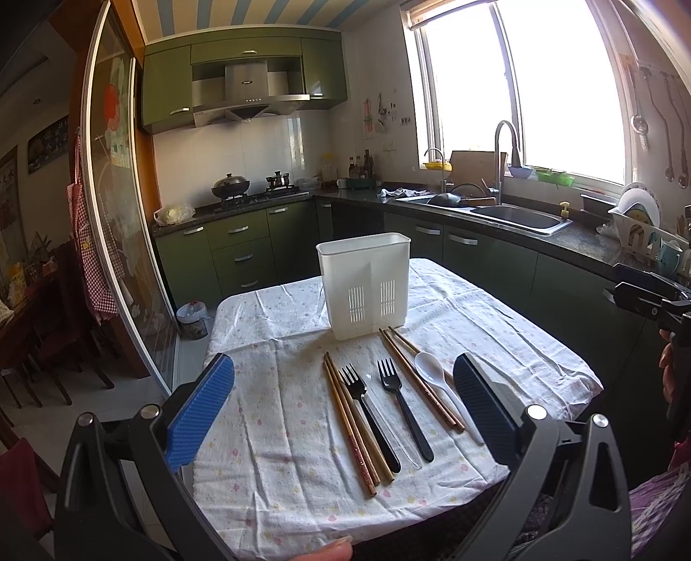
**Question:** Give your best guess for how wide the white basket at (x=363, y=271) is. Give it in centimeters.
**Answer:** Approximately 14 centimeters.

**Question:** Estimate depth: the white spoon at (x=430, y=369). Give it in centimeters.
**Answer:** Its depth is about 36 centimeters.

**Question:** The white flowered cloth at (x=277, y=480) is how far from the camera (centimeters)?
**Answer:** The camera is 22 centimeters from the white flowered cloth at (x=277, y=480).

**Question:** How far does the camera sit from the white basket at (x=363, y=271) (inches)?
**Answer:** 16 inches.

